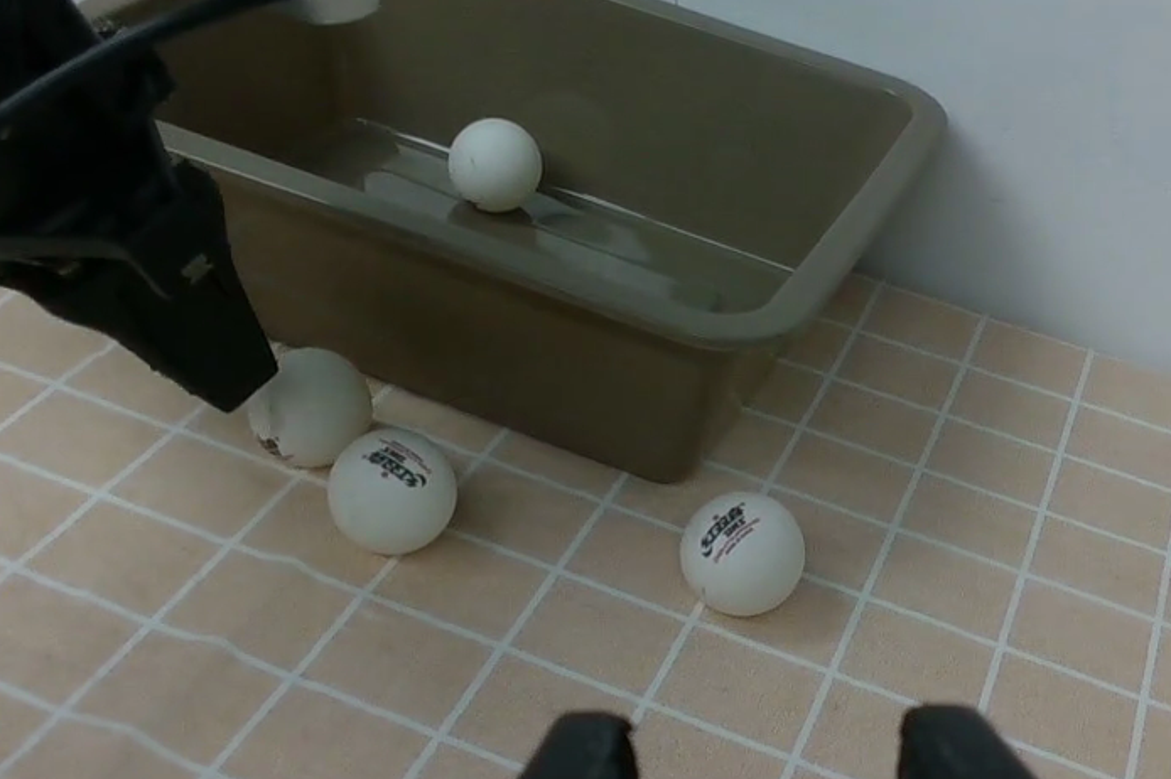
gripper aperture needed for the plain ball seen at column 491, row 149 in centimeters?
4

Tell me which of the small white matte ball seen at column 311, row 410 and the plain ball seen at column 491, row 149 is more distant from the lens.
plain ball

